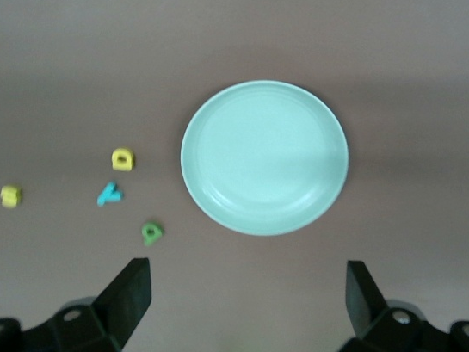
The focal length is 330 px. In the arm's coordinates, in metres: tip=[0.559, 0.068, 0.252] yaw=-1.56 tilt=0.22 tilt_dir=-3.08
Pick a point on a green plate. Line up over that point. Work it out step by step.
Green plate: pixel (264, 158)
Going straight down, the gripper lands at: (259, 128)
Offset right in the image ≈ 0.006 m
Offset up in the image ≈ -0.039 m
Image right, in the arm's axes = (cos(yaw), sin(yaw)) = (cos(-1.56), sin(-1.56)) = (0.011, -1.000)
Image up, in the arm's axes = (-sin(yaw), cos(yaw)) = (1.000, 0.011)
Move = offset right × image right + offset up × image up = 0.006 × (0.011, -1.000) + (-0.039) × (1.000, 0.011) = (-0.039, -0.006) m
New position = tip + move = (0.559, 0.068) + (-0.039, -0.006) = (0.520, 0.062) m
Distance to move = √((-0.039)² + (-0.006)²) = 0.039 m
Lined up already (within 0.02 m)? 0.039 ≥ 0.02, so no
